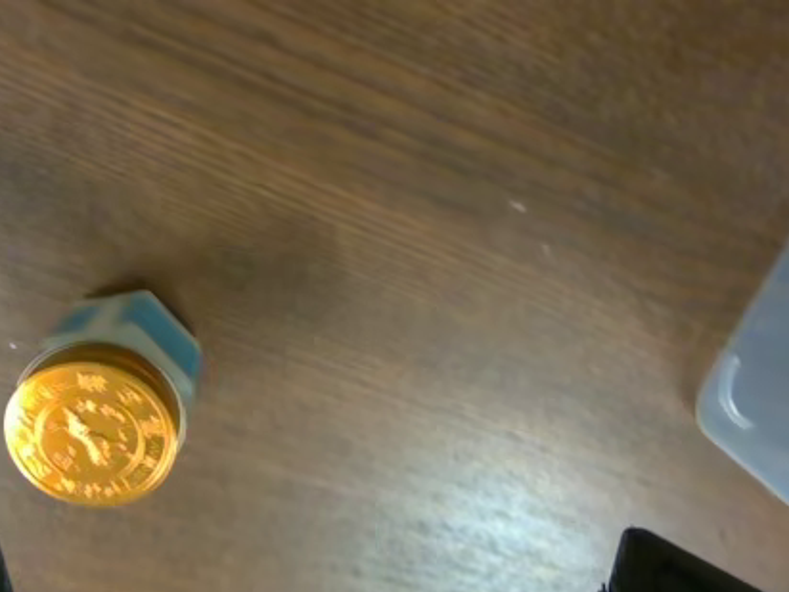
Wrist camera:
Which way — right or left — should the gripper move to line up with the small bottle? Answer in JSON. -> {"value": "left"}
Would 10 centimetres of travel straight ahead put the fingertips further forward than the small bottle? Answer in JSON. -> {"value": true}
